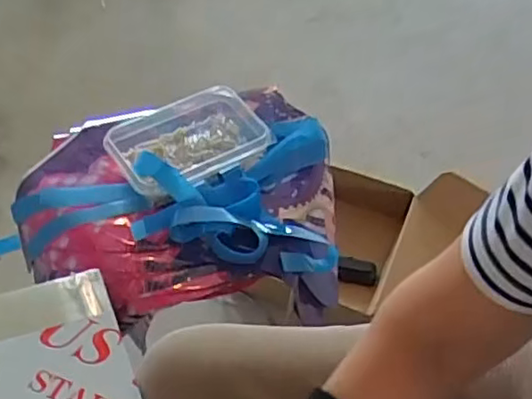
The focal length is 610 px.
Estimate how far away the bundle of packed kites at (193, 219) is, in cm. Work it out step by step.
Edges: (10, 209), (333, 209)
Actual size ≈ 39.9 cm
Size in pixels = 333 − 10 = 323 px
Distance = focal length × actual size ÷ size in pixels = 610 × 39.9 ÷ 323 = 75.4 cm
